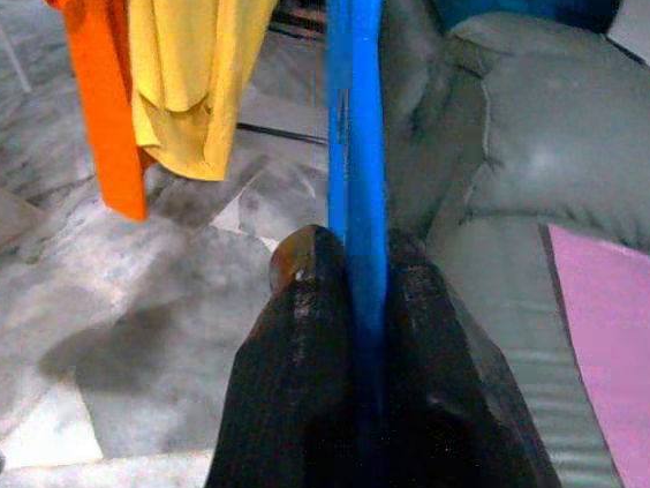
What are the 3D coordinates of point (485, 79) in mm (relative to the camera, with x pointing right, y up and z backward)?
(231, 237, -665)

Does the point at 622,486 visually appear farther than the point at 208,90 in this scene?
No

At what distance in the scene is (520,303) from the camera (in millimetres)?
523

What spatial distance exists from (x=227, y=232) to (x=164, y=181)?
0.713 ft

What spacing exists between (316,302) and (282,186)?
111.8 cm

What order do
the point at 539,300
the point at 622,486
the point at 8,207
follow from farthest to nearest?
the point at 8,207, the point at 539,300, the point at 622,486

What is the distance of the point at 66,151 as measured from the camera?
1.10 meters

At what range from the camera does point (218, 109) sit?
2.476ft

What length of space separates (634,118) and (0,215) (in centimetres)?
111.6

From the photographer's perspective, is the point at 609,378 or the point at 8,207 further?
the point at 8,207

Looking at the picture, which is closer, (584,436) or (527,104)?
(584,436)

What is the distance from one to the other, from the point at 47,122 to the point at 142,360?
0.72 metres

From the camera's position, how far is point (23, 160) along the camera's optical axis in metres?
1.05

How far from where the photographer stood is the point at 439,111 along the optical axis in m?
0.84

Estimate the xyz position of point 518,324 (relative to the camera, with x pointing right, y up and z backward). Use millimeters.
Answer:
(209, -87, -511)

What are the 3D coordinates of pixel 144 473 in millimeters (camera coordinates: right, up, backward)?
(-269, -342, -698)

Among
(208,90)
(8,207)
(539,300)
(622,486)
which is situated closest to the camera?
(622,486)

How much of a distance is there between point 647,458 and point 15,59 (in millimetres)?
1455

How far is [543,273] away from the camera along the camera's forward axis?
0.54 metres

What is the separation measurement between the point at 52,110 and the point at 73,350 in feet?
2.35

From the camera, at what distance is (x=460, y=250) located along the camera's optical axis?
0.62m

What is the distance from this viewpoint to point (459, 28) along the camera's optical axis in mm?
801

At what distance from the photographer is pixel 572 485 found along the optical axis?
40.4 cm
